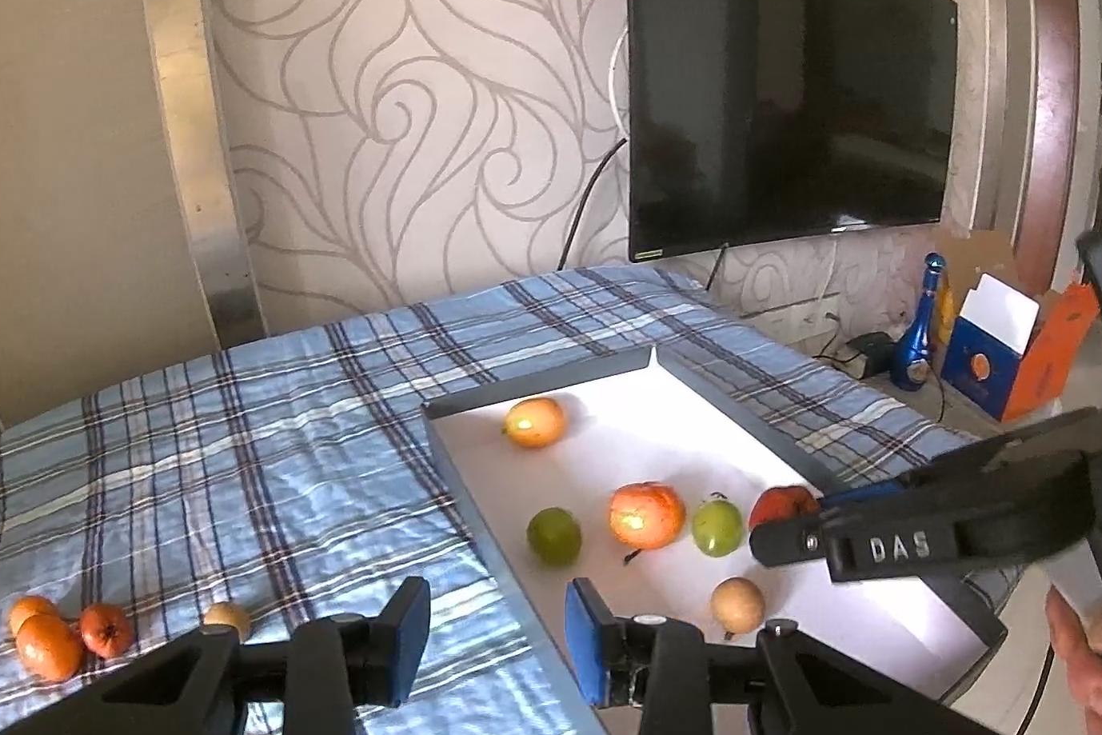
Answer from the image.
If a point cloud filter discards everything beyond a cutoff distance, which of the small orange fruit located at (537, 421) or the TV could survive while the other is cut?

The small orange fruit

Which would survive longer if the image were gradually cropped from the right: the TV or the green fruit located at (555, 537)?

The green fruit

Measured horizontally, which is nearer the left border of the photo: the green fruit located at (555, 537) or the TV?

The green fruit

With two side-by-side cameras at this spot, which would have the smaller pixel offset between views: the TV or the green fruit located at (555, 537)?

The TV

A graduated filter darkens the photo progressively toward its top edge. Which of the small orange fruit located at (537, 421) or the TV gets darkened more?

The TV

